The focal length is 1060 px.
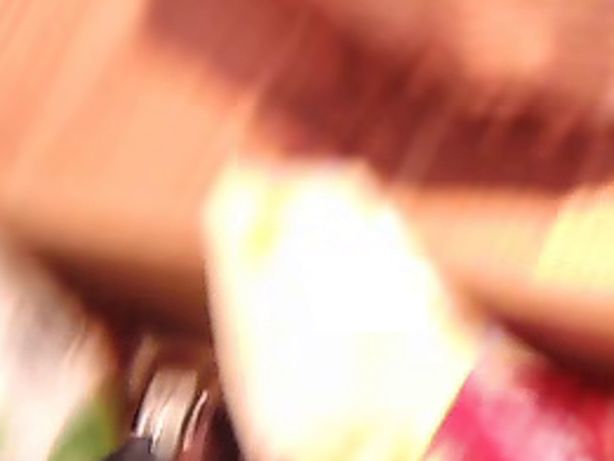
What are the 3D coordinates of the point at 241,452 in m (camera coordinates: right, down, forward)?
(-0.015, 0.051, 0.245)

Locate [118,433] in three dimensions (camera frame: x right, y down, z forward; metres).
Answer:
(-0.041, 0.045, 0.239)

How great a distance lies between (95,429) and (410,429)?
7.1cm

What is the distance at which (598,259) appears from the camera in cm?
28.1

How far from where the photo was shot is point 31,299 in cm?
23.1

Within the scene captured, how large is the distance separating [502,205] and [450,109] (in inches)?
1.25

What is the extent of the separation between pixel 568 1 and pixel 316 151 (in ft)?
0.309

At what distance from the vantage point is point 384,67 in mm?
302

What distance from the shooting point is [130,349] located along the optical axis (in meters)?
0.260

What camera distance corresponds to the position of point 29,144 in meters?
0.307

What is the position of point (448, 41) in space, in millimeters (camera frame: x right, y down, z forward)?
(34, -46, 257)

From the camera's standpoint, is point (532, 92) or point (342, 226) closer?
point (342, 226)

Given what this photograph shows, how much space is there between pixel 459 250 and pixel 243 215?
8.0 cm

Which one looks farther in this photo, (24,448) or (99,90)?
(99,90)

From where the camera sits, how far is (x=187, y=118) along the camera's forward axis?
0.997ft

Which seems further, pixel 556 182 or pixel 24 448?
pixel 556 182

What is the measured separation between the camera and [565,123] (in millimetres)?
292

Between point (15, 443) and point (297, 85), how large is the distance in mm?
128

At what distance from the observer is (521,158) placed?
0.291m

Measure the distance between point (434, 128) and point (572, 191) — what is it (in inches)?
1.67

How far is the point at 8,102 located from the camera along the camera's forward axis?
1.022 ft
